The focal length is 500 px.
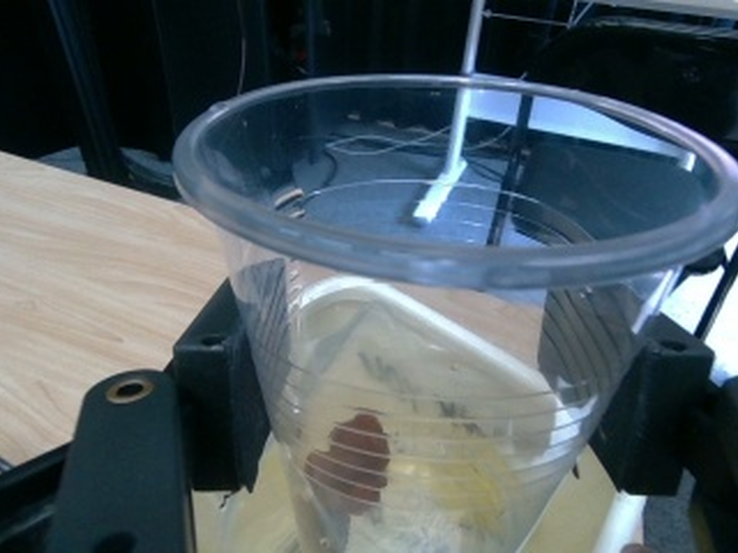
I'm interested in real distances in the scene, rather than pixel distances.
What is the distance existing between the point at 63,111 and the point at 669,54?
148.4 centimetres

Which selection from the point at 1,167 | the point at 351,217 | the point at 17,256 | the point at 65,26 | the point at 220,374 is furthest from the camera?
the point at 65,26

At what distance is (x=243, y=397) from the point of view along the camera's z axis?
0.077 metres

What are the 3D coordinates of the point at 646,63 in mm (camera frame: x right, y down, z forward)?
(392, -301, 705)

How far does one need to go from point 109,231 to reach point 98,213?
0.144ft

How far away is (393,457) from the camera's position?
7.1 cm

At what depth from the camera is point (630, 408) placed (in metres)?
0.077

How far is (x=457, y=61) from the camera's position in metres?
1.902

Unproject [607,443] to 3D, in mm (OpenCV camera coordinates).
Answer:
(39, 28, 82)

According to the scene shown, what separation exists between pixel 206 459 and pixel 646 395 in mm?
67

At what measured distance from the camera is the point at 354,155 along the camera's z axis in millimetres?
124

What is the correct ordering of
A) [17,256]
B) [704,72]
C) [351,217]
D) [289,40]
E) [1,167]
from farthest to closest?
[289,40] → [704,72] → [1,167] → [17,256] → [351,217]

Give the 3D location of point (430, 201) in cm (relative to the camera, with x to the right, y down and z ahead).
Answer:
(1.6, -2.0, 13.5)

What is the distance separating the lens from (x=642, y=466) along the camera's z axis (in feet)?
0.255

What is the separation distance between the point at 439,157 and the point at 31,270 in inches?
18.40

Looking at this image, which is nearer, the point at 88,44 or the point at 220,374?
the point at 220,374

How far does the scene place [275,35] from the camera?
157.6 centimetres

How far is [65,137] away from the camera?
1468 mm

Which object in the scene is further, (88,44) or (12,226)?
(88,44)

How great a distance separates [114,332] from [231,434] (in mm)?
376

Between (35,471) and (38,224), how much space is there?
0.547m

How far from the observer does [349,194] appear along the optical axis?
128mm

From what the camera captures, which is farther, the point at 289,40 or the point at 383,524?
the point at 289,40
